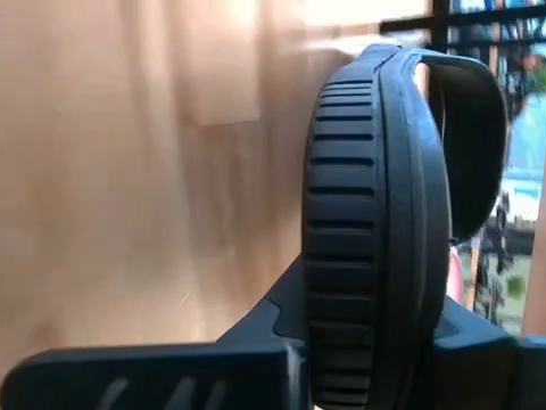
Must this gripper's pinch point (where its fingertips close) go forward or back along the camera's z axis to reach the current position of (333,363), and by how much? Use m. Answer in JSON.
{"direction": "back", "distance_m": 0.043}

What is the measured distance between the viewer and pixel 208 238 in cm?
13.2

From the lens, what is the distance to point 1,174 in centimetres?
7.9

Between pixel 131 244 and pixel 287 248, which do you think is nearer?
pixel 131 244

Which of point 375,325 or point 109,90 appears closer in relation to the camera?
point 375,325

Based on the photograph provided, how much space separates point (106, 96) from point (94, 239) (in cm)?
3.6

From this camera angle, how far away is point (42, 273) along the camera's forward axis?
0.087m

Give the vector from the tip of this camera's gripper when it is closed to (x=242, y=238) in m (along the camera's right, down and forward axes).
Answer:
(-0.034, -0.006, 0.042)

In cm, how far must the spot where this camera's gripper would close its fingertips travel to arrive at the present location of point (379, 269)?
4.5

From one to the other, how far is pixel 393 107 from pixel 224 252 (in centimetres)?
8.9

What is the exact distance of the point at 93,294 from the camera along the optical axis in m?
0.098

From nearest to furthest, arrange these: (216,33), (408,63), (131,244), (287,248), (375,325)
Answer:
(375,325) → (408,63) → (131,244) → (216,33) → (287,248)

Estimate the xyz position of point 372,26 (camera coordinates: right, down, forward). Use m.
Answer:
(0.073, -0.130, 0.264)

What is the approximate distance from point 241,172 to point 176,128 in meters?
0.035

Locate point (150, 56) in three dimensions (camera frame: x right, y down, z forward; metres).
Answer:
(-0.033, -0.041, 0.106)

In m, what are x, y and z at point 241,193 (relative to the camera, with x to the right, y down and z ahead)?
(-0.012, -0.005, 0.146)

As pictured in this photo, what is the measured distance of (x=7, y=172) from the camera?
3.15 inches

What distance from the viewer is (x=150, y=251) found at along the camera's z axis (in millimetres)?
112

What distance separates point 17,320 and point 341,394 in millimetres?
69

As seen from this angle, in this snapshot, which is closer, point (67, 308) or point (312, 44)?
point (67, 308)

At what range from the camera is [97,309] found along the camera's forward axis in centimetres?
9.9

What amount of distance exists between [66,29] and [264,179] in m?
0.089

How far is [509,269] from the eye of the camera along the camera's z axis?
3.379 m

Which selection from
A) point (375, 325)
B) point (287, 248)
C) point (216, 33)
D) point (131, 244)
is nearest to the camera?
point (375, 325)

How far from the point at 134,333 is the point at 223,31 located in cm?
10.1

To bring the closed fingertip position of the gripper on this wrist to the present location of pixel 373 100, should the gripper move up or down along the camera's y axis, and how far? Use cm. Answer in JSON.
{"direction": "up", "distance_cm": 4.0}

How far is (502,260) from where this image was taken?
3.392m
